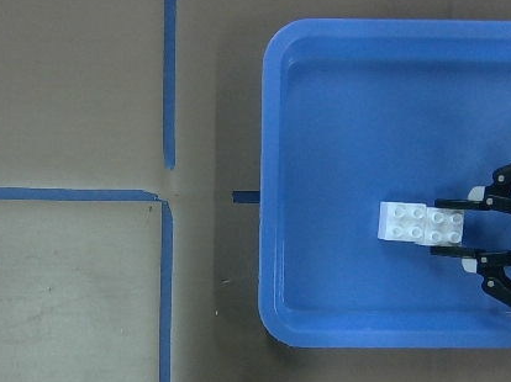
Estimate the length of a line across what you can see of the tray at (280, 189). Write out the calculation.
Physical size ≈ 26.4 cm
Edges: (417, 21), (417, 346)
Size in pixels = 346 - 21 = 325 px
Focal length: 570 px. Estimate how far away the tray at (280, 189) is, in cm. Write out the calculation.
Depth = focal length * physical size / size in pixels = 570 * 26.4 / 325 = 46.3 cm
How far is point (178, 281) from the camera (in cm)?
50.3
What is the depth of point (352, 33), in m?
0.454
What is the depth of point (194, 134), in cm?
49.2
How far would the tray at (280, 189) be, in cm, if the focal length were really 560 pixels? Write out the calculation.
Depth = focal length * physical size / size in pixels = 560 * 26.4 / 325 = 45.5 cm
